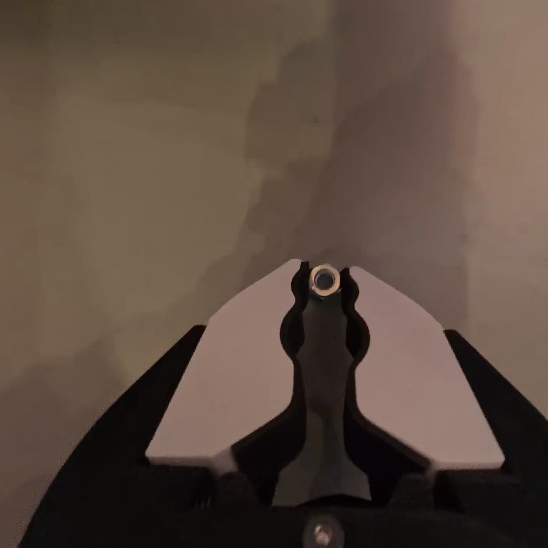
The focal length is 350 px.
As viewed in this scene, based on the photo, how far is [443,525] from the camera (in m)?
0.046

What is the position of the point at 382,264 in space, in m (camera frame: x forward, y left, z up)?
(0.141, -0.047, 0.004)

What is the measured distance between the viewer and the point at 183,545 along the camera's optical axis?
50 mm

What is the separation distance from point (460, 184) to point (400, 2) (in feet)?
0.258

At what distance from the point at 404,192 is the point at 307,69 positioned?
0.066 metres

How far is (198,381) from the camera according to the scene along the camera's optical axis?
0.081 metres

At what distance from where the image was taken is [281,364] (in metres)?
0.083

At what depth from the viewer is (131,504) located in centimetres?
5.9

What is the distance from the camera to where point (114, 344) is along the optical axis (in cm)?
16.9

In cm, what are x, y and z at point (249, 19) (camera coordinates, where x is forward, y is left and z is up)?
(15.9, 0.8, 10.8)

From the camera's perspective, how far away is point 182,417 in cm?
7.3

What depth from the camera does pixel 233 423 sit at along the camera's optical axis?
0.070 meters

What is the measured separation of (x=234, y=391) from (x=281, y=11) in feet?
0.516

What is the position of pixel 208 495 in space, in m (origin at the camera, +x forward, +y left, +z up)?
(0.064, 0.011, -0.040)

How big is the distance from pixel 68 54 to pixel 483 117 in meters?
0.184

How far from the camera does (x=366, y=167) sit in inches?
5.69
